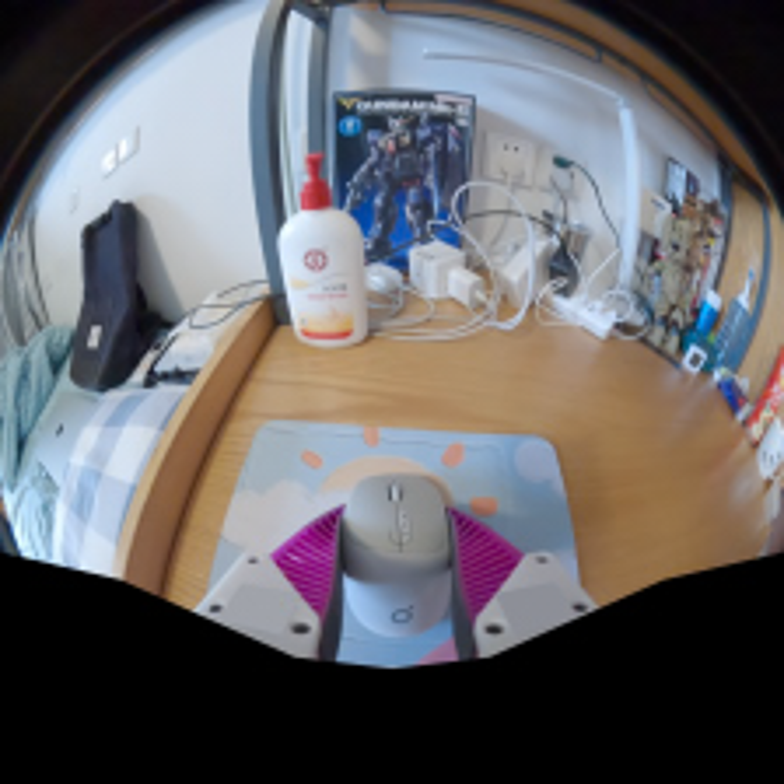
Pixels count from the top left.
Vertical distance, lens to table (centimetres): 20.9
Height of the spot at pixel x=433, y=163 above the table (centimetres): 18.4
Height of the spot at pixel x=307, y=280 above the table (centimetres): 8.7
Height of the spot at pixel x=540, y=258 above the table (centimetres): 8.6
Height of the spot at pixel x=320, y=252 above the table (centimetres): 11.4
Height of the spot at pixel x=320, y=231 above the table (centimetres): 13.4
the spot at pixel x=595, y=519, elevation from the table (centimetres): 0.0
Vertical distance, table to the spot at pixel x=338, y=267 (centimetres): 9.7
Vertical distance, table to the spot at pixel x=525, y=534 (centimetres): 0.0
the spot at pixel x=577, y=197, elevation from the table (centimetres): 17.1
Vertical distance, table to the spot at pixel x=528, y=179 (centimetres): 17.9
